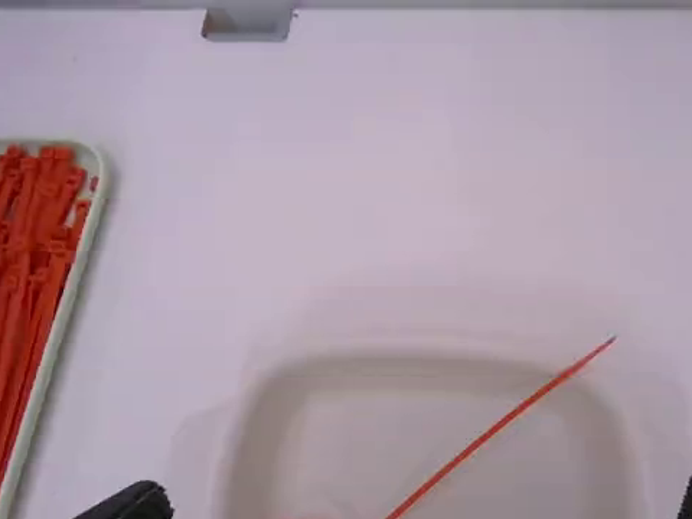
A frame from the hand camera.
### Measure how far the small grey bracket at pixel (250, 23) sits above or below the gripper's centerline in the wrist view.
up: 3.1 inches

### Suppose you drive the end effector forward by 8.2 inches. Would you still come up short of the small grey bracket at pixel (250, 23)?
yes

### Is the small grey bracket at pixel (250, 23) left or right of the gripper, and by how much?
left: 5.2 inches

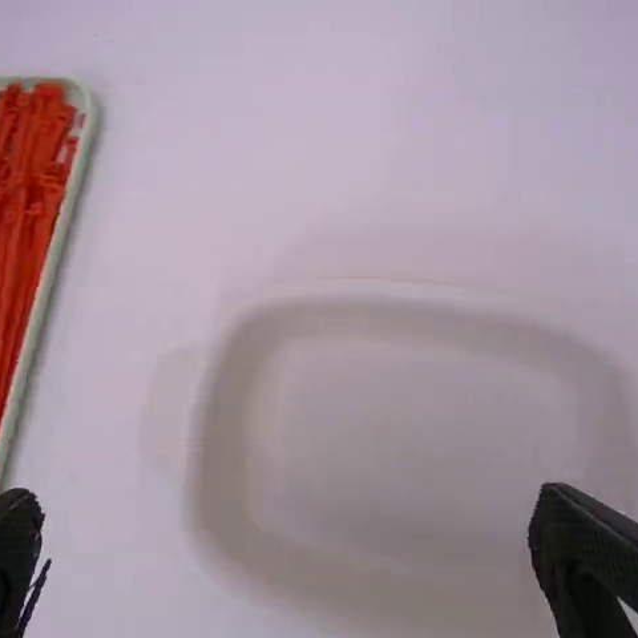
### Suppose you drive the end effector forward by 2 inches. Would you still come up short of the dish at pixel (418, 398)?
yes

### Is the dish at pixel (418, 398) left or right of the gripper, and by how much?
right: 2.5 inches

